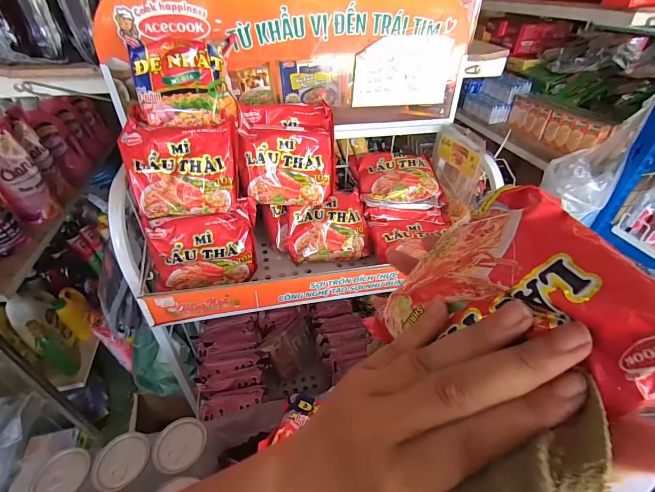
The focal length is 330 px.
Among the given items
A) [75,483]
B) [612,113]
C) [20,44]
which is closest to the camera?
[75,483]

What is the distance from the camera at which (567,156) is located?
43.15 inches

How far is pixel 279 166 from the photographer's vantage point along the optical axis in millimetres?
462

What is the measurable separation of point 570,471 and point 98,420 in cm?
192.6

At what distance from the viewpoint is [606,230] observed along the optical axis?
3.720 feet

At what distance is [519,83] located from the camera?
1.460 metres

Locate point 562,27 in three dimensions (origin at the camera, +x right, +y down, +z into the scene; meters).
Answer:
(1.120, -1.038, 1.567)

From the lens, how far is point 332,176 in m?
0.482

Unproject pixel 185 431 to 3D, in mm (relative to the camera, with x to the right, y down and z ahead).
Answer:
(-153, 200, 355)

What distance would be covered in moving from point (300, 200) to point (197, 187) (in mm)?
139

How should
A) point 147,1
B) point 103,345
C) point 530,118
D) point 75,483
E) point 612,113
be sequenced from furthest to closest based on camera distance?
point 103,345 → point 530,118 → point 612,113 → point 147,1 → point 75,483

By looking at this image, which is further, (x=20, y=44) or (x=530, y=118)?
(x=530, y=118)

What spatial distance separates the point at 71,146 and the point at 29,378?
3.531 feet

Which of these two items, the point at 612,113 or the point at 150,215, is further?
the point at 612,113

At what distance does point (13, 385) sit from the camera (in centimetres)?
100.7

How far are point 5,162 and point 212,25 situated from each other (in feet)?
4.066

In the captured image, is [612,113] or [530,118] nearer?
[612,113]

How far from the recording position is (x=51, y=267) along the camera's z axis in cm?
154.4

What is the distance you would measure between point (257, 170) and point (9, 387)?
114.1 cm

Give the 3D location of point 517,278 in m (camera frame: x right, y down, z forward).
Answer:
(0.080, 0.014, 0.139)

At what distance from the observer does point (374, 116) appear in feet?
1.765

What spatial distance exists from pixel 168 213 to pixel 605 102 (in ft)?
5.331

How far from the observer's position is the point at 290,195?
0.473 meters
